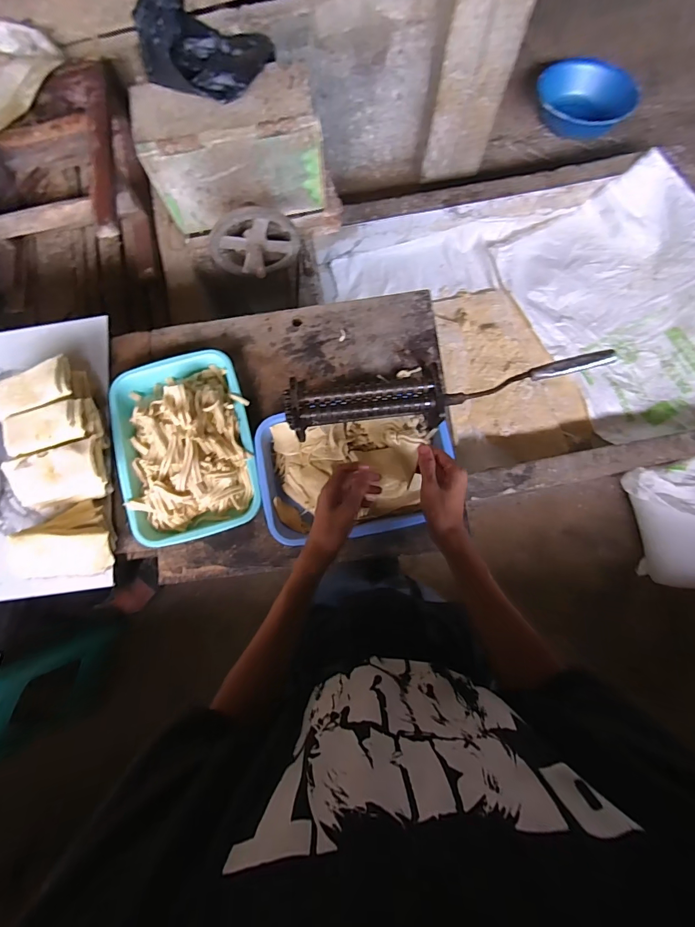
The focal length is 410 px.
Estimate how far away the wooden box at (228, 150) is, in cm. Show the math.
Opposite edges: (137, 156), (321, 130)
True span ≈ 40.0 cm
Span in pixels = √((321 - 137)² + (156 - 130)²) = 186 px
Distance from the camera = focal length · true span / span in pixels = 410 · 40.0 / 186 = 88.2 cm
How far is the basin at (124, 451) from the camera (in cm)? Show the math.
Opposite edges: (163, 359), (200, 539)
True span ≈ 31.1 cm
Span in pixels = √((200 - 163)² + (539 - 359)²) = 184 px
Distance from the camera = focal length · true span / span in pixels = 410 · 31.1 / 184 = 69.3 cm
